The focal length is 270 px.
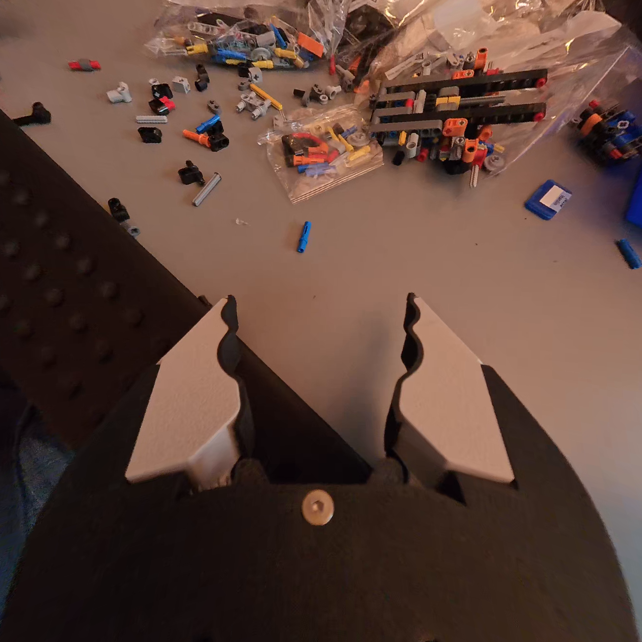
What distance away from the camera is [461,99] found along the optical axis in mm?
202

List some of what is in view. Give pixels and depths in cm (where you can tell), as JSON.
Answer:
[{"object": "black studded panel", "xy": [69, 278], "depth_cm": 14.4}, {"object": "clear bag", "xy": [573, 69]}, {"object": "small blue labelled case", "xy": [547, 199], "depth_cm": 21.0}, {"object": "blue pin", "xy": [303, 237], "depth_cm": 18.6}, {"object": "grey axle", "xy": [206, 189], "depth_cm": 19.7}, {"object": "half-built lego assembly", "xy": [458, 104], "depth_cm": 20.4}]

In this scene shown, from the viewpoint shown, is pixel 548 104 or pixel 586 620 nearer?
pixel 586 620

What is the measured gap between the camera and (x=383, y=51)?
0.785 feet

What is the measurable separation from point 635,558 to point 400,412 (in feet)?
0.564

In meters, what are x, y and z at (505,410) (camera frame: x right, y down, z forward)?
(0.050, 0.024, 0.073)

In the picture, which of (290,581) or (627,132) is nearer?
(290,581)

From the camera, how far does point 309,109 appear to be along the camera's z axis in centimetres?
23.4

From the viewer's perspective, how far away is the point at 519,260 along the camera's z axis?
0.194 meters

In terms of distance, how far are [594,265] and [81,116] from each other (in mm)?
416

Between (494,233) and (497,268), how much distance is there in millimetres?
31

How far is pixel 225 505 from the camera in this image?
0.049 metres

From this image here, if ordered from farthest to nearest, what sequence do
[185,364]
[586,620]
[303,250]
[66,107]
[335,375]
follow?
[66,107] > [303,250] > [335,375] > [185,364] > [586,620]

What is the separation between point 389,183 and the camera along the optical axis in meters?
0.215

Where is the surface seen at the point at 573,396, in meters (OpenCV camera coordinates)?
(0.150, 0.045, 0.160)

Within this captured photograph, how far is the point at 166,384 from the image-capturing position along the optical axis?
7.9cm

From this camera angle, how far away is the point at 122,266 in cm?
14.8

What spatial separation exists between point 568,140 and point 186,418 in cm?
36.5
